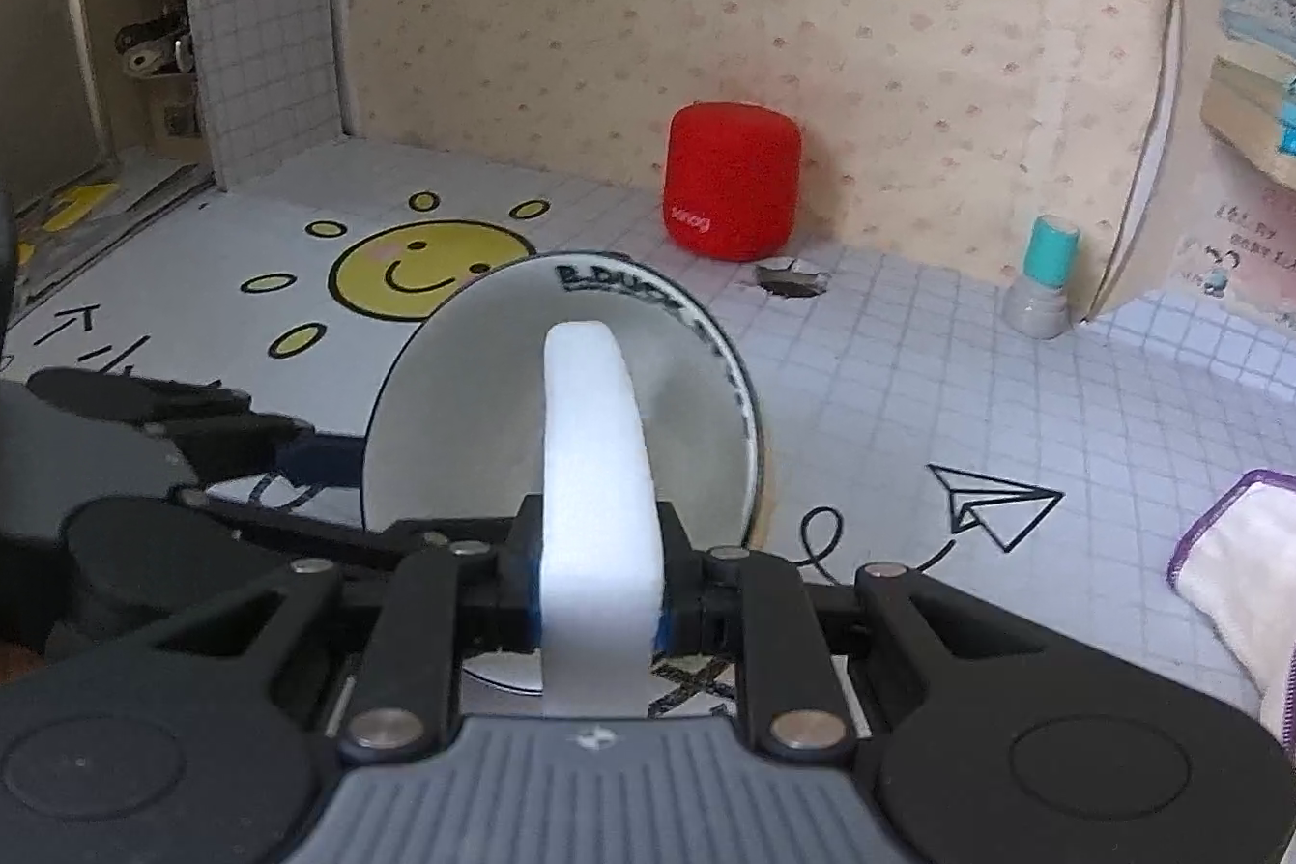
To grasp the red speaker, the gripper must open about 78 millimeters.
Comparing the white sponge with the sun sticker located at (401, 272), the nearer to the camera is the white sponge.
